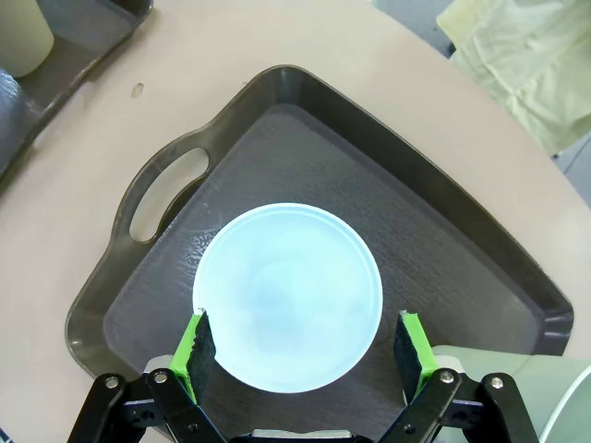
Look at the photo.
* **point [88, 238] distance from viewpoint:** 232 mm
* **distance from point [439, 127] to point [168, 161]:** 241 mm
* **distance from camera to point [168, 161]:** 226 mm
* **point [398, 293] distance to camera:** 255 mm
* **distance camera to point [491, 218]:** 254 mm
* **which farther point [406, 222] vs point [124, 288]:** point [406, 222]
